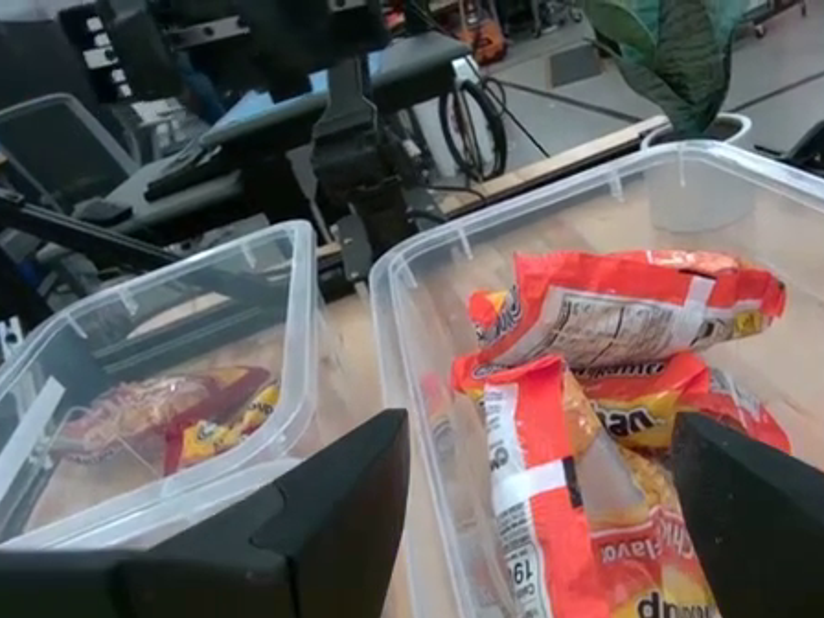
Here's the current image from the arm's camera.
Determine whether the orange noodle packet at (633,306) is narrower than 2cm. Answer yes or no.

No

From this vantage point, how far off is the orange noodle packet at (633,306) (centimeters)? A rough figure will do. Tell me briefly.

Measured from the camera, the orange noodle packet at (633,306) is 22cm away.

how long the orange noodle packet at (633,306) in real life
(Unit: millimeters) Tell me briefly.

From one end to the other, the orange noodle packet at (633,306) is roughly 153mm.

